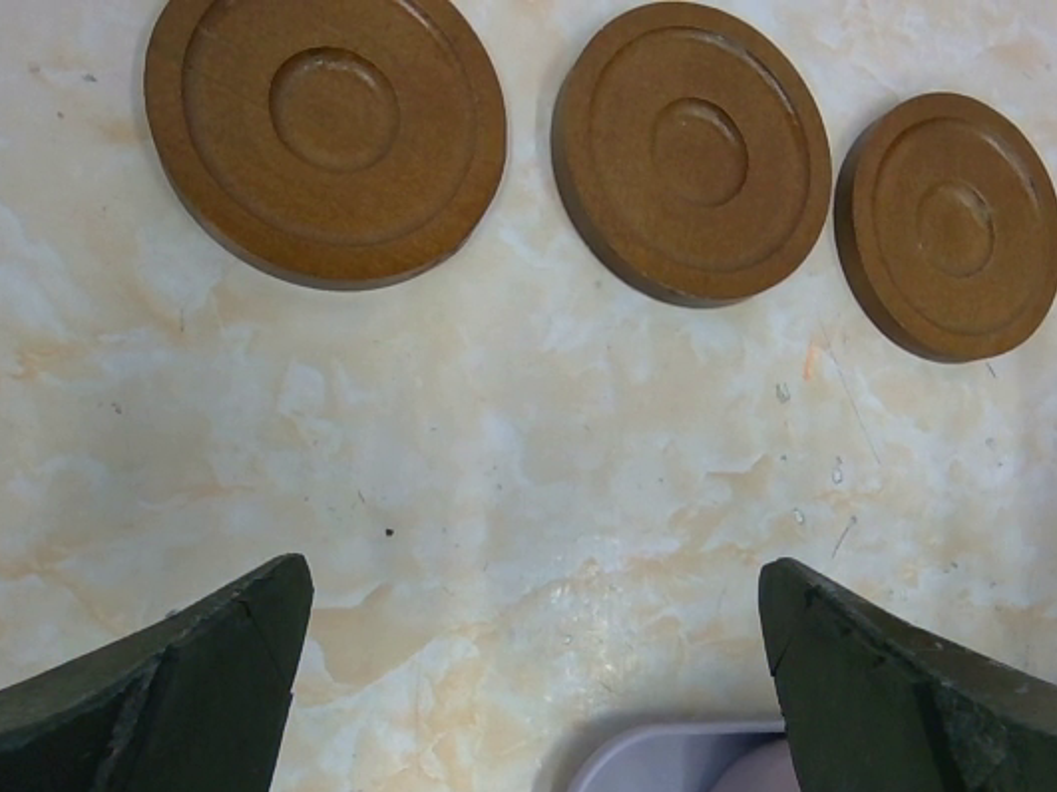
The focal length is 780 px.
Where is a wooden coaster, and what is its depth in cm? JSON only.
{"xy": [331, 130], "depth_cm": 24.3}
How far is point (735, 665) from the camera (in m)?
0.28
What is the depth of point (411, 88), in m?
0.25
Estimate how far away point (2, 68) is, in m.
0.22
